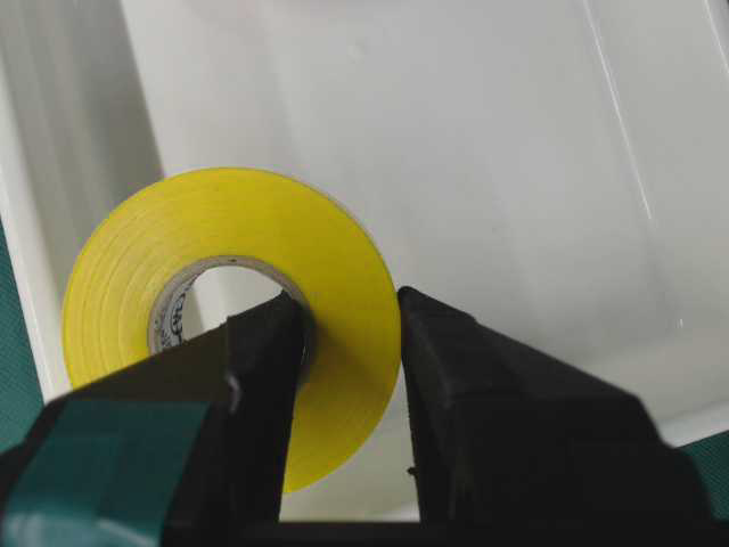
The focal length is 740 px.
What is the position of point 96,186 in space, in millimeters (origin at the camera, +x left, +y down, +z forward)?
(79, -29, 222)

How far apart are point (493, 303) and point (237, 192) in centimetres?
13.5

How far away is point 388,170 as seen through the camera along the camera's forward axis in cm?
24.9

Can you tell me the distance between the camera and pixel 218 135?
0.239 m

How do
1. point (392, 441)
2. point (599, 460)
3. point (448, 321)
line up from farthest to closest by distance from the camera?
point (392, 441), point (448, 321), point (599, 460)

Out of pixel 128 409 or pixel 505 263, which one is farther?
pixel 505 263

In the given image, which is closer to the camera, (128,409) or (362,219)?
(128,409)

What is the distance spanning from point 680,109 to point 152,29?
181mm

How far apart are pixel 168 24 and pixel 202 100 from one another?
0.091ft

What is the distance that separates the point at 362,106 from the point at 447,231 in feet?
0.168

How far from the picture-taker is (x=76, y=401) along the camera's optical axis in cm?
8.7

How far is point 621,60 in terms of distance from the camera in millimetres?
266

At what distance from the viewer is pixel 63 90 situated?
0.717 ft

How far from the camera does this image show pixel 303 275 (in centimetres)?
13.6

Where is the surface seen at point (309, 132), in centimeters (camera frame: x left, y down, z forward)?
(1.7, -5.0, 24.5)

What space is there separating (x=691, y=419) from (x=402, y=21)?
164 millimetres

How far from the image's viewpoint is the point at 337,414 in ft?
0.457

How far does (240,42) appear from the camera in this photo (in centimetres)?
24.5

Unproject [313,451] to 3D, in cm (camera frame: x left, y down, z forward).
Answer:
(0.9, 3.2, 14.0)

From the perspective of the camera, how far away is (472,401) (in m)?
0.090

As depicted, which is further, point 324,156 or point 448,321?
point 324,156

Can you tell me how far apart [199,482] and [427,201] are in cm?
18.3

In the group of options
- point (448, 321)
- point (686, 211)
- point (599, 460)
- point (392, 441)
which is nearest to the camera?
point (599, 460)
